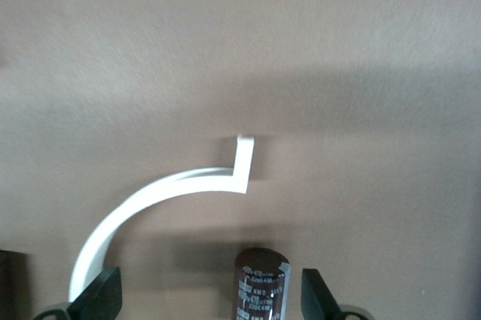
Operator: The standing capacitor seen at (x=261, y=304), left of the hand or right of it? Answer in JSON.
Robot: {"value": "right"}
